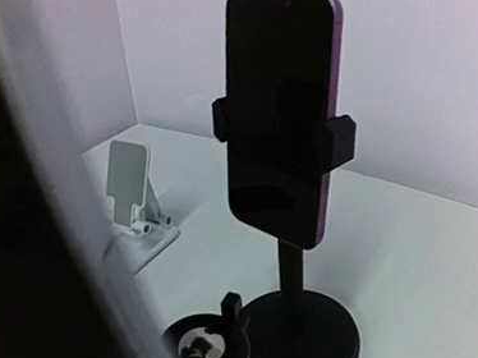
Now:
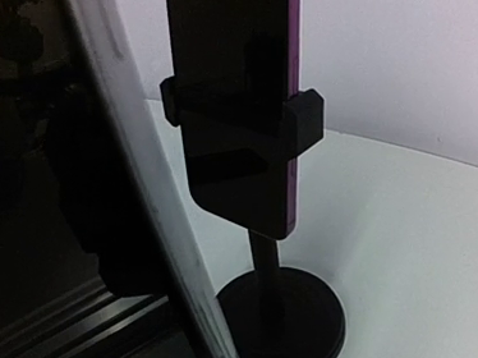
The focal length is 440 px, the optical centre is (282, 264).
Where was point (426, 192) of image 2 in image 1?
[440, 232]
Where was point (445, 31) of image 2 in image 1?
[463, 81]
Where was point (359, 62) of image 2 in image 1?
[382, 108]
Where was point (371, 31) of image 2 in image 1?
[395, 79]
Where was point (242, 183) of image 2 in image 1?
[278, 196]
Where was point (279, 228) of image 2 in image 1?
[308, 238]
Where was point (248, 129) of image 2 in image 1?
[289, 146]
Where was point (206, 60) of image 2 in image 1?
[256, 84]
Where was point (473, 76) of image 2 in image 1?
out of view
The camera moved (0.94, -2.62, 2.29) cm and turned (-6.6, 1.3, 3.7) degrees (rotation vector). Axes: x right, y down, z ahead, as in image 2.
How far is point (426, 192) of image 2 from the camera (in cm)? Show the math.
Match in image 1: (440, 232)
Lens distortion: too large to triangulate
Depth by eye ≈ 46.4 cm
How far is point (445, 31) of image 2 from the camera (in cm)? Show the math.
Match in image 1: (463, 81)
Lens distortion: too large to triangulate
Depth by eye ≈ 42.4 cm
